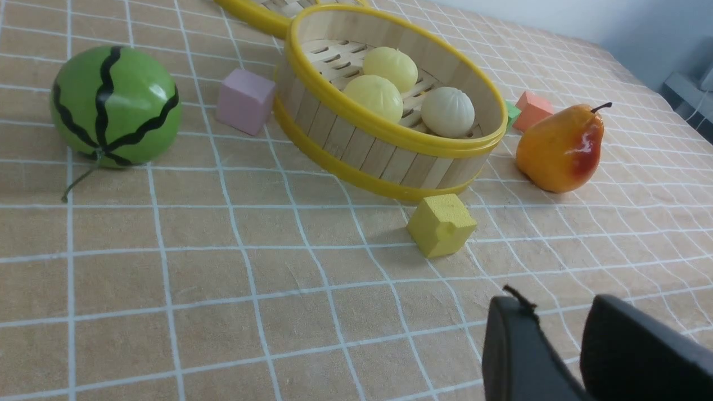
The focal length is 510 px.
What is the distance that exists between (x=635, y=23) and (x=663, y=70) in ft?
0.711

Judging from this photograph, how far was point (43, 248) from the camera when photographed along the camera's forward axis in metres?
0.284

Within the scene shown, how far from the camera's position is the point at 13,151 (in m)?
0.322

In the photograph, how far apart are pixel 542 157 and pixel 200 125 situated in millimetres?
332

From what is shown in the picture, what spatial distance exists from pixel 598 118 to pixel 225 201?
0.375 metres

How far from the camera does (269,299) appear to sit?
0.316 meters

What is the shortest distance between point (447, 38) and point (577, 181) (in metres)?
0.338

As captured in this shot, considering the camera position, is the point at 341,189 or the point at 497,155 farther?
the point at 497,155

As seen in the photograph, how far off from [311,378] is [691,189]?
643mm

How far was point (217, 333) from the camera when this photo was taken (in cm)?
28.8

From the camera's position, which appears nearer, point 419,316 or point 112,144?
point 112,144

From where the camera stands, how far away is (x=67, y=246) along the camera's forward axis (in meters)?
0.291

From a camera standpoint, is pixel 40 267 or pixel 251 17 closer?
pixel 40 267

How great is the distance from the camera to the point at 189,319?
287 millimetres

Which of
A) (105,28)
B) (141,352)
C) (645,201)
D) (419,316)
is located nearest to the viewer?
(141,352)

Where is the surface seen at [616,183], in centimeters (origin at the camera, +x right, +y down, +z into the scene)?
(31.7, -2.1, 62.2)

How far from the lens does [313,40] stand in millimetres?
512

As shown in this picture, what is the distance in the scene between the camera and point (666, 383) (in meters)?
0.086

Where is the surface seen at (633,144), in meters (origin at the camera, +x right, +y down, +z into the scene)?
(0.400, -0.081, 0.737)

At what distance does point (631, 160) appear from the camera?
690 mm

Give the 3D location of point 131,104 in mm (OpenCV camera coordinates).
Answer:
(-134, -57, 305)

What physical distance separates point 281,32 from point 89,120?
30.0 centimetres

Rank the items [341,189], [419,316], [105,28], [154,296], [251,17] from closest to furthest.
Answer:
1. [154,296]
2. [419,316]
3. [341,189]
4. [105,28]
5. [251,17]
